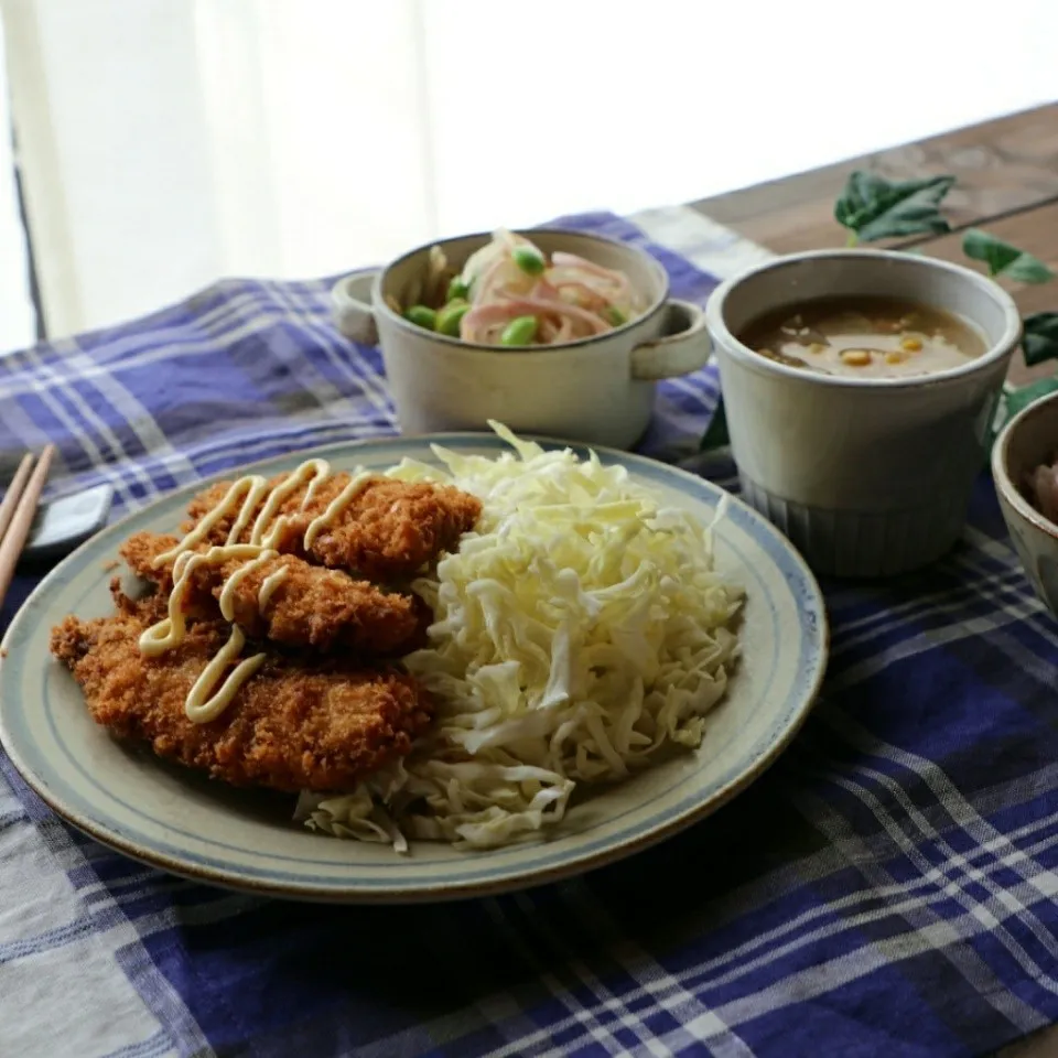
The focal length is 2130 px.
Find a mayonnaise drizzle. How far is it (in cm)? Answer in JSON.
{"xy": [250, 561], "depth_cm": 65.9}
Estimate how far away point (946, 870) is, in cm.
61.5
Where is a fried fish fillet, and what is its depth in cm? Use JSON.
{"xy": [259, 716], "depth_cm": 62.5}
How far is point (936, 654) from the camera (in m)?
0.69
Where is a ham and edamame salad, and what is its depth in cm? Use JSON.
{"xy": [520, 297], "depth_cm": 77.6}
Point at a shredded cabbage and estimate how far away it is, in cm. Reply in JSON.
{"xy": [549, 651], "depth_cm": 64.7}
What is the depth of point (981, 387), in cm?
68.9
